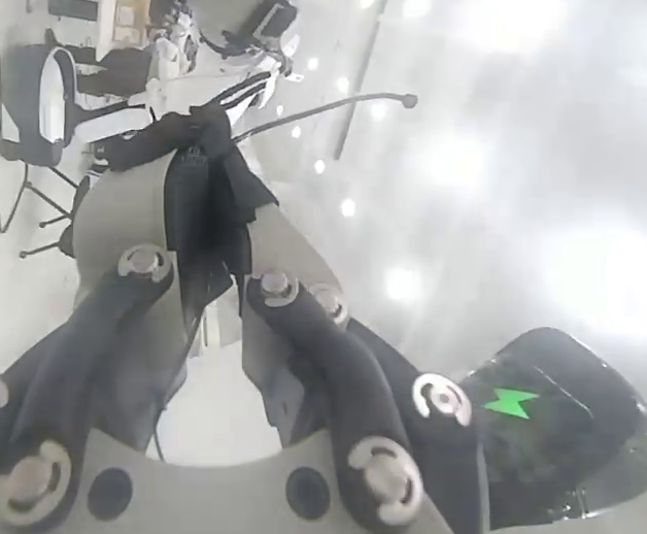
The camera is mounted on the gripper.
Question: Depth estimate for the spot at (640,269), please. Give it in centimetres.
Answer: 429.3 centimetres

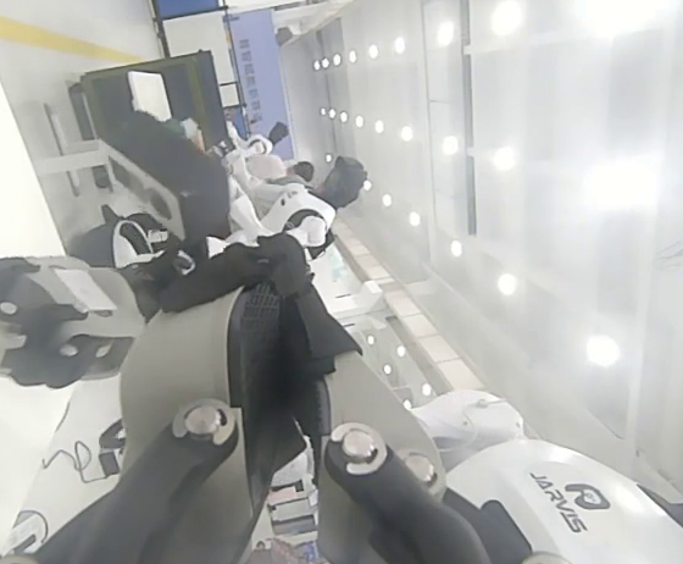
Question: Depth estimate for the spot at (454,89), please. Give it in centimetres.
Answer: 654.1 centimetres

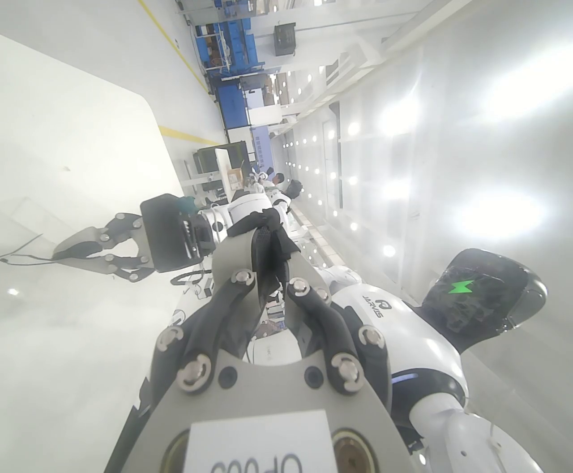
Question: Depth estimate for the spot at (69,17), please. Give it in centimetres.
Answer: 125.0 centimetres

